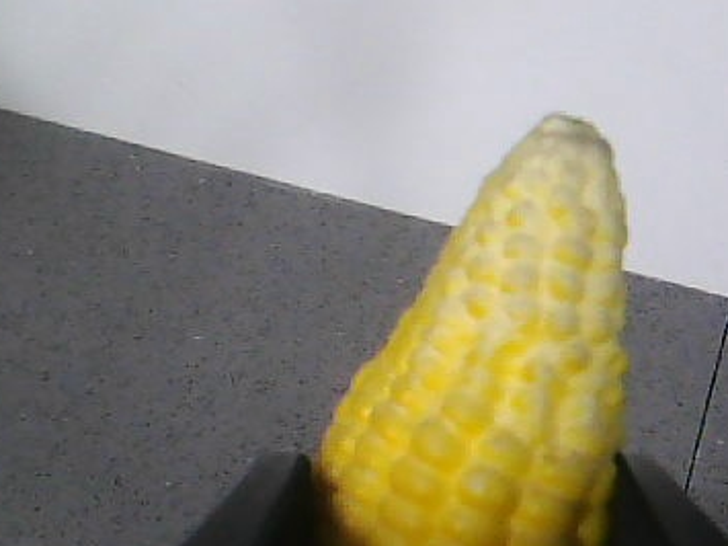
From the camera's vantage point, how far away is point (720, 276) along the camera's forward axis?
573mm

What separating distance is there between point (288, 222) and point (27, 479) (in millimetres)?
216

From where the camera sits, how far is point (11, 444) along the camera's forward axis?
576 mm

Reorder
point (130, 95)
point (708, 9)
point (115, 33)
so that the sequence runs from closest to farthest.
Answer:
point (708, 9) → point (115, 33) → point (130, 95)

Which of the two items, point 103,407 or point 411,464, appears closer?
point 411,464

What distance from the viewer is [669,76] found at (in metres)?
0.478

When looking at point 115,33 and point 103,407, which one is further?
point 115,33

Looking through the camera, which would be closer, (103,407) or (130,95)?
(103,407)

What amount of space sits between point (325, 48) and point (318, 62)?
0.49 inches

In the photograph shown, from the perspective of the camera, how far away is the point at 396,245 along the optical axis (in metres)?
0.637

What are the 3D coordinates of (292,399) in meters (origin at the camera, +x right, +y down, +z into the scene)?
(-0.040, 0.071, 0.575)

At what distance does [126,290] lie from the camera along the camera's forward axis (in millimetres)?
637

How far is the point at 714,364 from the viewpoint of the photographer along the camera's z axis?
558 mm

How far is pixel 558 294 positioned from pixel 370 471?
0.091ft

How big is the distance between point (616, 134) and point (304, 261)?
215mm

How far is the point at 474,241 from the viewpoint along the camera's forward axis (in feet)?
0.373

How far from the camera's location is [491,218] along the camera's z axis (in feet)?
0.373

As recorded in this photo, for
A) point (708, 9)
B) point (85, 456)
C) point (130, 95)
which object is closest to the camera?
point (708, 9)

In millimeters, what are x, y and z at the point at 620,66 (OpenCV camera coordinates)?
(126, -101, 486)

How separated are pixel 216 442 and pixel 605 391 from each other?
0.471 meters

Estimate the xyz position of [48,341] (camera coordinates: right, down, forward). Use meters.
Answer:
(-0.185, 0.041, 0.618)

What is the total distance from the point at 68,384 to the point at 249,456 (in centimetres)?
11.9

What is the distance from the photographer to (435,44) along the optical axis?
0.528 metres
